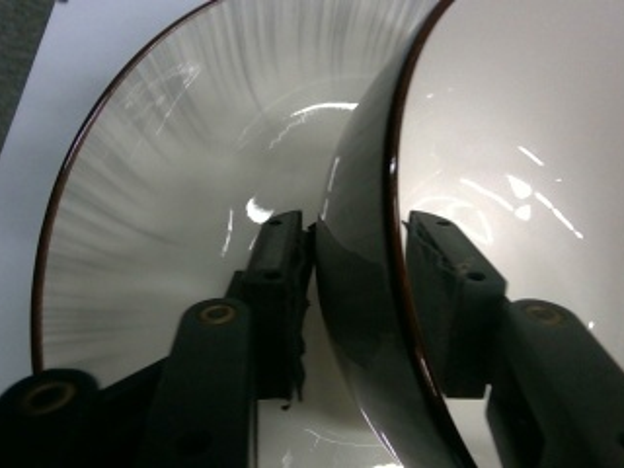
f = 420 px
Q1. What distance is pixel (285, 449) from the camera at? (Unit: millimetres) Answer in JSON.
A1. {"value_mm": 110}

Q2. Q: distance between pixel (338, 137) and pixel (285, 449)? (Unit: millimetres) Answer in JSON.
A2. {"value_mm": 92}

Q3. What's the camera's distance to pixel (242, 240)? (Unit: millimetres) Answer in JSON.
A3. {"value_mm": 119}

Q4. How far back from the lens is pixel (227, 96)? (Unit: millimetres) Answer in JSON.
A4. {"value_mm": 114}

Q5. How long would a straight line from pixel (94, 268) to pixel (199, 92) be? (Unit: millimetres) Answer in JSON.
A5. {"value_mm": 50}

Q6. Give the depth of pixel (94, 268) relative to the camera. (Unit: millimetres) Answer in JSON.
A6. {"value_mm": 87}

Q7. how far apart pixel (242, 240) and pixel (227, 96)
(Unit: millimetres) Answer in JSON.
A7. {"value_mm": 39}

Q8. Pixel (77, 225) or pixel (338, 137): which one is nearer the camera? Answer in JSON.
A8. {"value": "pixel (77, 225)"}

